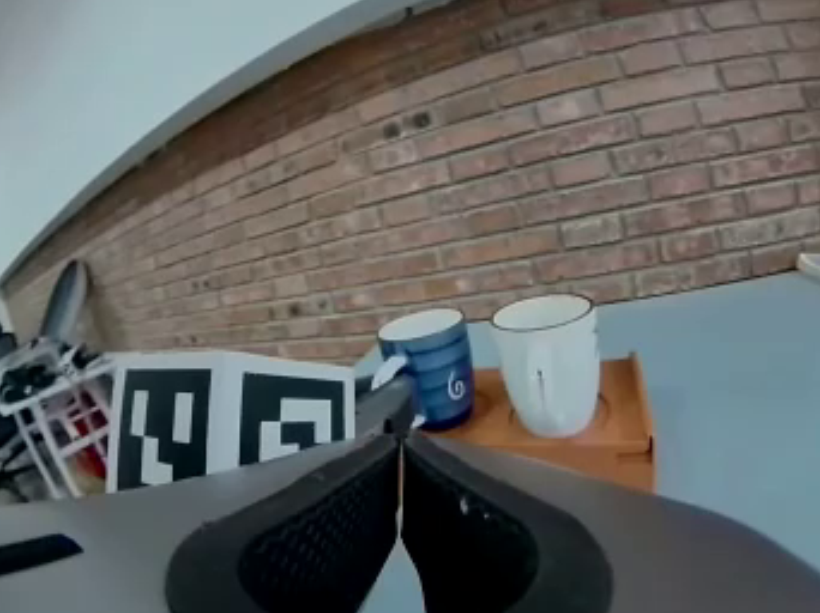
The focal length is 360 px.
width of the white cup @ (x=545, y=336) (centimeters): 7
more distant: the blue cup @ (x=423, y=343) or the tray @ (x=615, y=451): blue cup
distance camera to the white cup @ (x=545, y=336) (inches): 9
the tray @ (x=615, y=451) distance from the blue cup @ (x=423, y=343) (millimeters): 158
